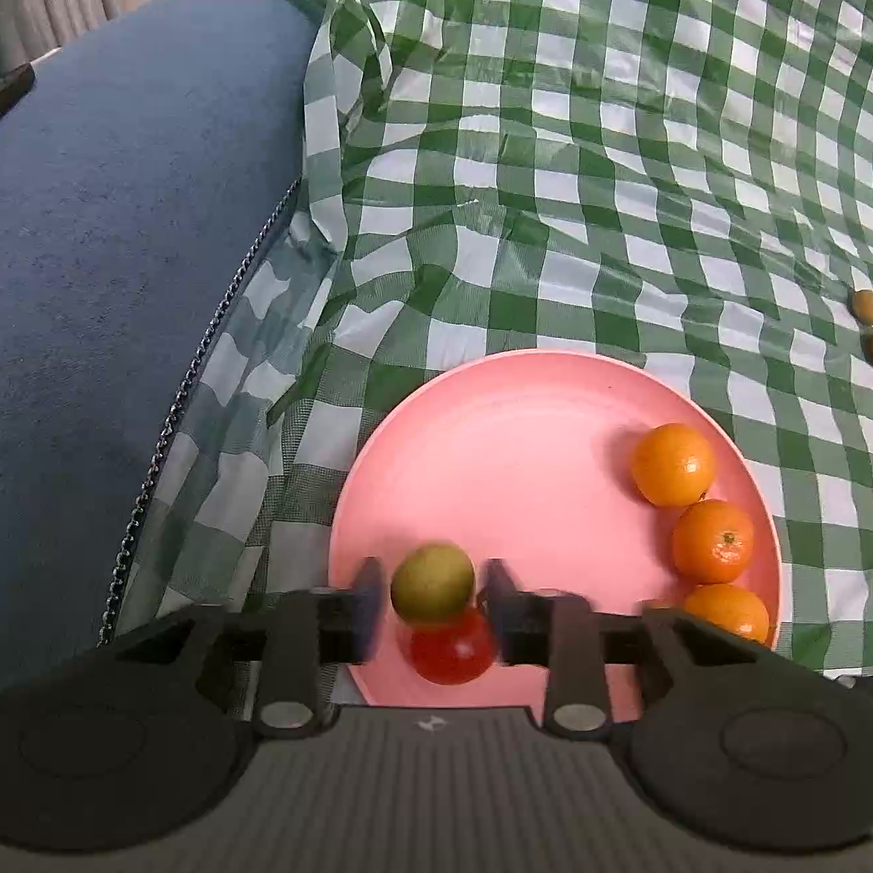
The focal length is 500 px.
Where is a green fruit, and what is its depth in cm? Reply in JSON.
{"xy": [432, 589], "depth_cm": 13.0}
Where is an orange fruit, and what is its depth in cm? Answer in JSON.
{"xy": [674, 468], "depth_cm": 19.9}
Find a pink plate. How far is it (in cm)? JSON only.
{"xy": [506, 458], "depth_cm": 22.2}
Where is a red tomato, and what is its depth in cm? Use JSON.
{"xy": [454, 653], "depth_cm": 16.7}
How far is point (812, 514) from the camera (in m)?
0.223
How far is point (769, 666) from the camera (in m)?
0.062
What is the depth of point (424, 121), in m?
0.341
